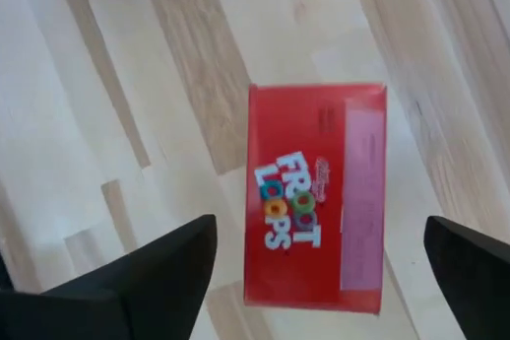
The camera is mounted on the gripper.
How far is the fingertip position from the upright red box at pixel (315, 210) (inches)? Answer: 0.5
